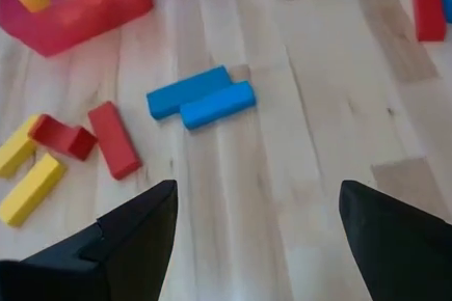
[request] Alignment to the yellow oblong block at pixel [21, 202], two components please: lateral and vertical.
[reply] left: 22.0 cm, down: 11.9 cm
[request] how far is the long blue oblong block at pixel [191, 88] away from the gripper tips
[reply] ~26.1 cm
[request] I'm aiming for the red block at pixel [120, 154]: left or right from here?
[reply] left
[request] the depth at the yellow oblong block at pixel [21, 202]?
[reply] ~33.3 cm
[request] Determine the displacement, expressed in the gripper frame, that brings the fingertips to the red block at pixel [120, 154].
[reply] left: 12.2 cm, down: 7.5 cm, forward: 21.4 cm
